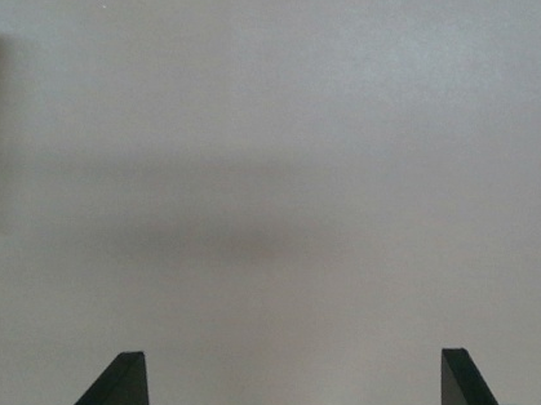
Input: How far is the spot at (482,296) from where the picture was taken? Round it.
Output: I'd say 63 centimeters.
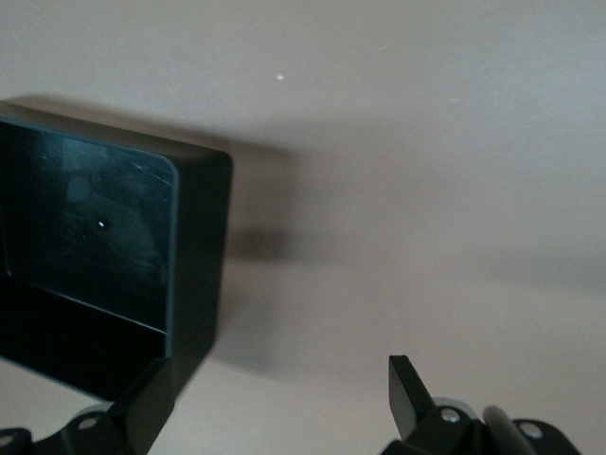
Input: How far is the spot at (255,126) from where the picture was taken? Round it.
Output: I'd say 33 centimeters.
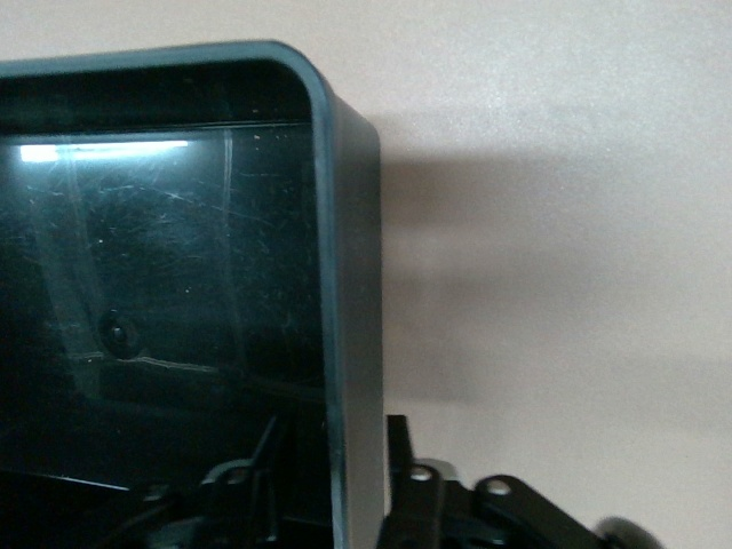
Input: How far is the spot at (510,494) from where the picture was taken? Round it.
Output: I'd say 10 centimeters.
